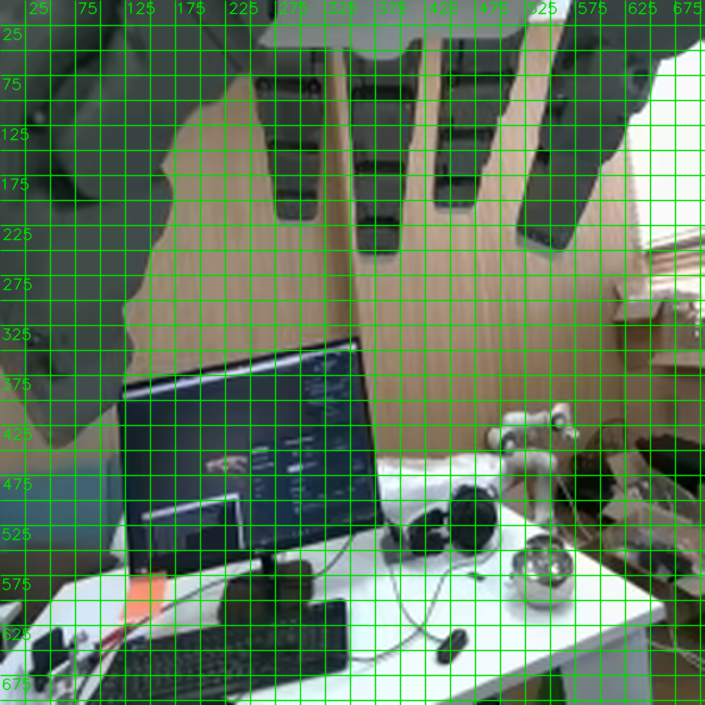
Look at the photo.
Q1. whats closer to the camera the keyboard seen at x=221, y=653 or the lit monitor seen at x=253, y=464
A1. keyboard

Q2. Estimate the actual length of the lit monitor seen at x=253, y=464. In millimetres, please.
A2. 533

